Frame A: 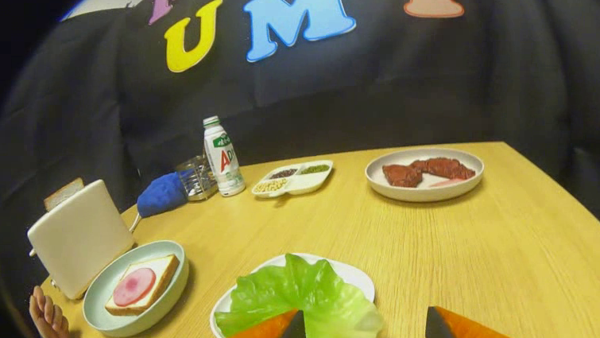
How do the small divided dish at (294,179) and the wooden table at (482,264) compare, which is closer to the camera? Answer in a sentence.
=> Looking at the small divided dish at (294,179) and the wooden table at (482,264), what sits nearer the lens is the wooden table.
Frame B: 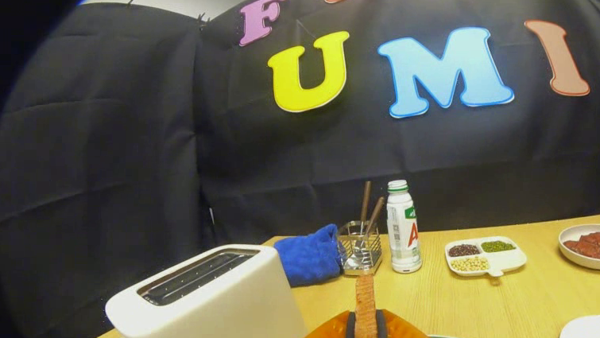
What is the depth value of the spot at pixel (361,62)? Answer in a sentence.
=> Measured from the camera, the spot at pixel (361,62) is 29.0 inches away.
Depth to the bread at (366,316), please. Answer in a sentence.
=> Looking through the camera, the bread at (366,316) is about 4.4 inches away.
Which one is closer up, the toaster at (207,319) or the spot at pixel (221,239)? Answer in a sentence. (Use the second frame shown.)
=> Of the toaster at (207,319) and the spot at pixel (221,239), the lower depth value goes to the toaster at (207,319).
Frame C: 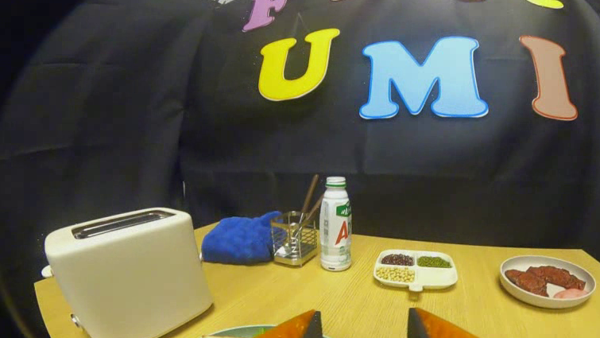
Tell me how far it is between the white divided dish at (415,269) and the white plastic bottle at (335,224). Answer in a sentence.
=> distance from the white divided dish at (415,269) to the white plastic bottle at (335,224) is roughly 7.2 inches
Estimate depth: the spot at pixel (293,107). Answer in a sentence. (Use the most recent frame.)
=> The camera's distance to the spot at pixel (293,107) comes out to 33.0 inches.
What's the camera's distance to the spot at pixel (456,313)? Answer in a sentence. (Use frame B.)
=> The spot at pixel (456,313) sits 10.5 inches from the camera.
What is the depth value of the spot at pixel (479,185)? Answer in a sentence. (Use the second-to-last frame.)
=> The spot at pixel (479,185) lies at roughly 22.3 inches from the camera.
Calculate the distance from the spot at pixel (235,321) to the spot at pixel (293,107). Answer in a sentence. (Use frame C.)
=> The distance from the spot at pixel (235,321) to the spot at pixel (293,107) is 28.2 inches.
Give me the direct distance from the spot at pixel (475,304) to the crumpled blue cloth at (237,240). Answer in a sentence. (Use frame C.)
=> The 3D distance between the spot at pixel (475,304) and the crumpled blue cloth at (237,240) comes to 19.2 inches.
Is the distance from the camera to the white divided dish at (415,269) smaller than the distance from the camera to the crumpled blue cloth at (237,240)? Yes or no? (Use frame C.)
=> Yes.
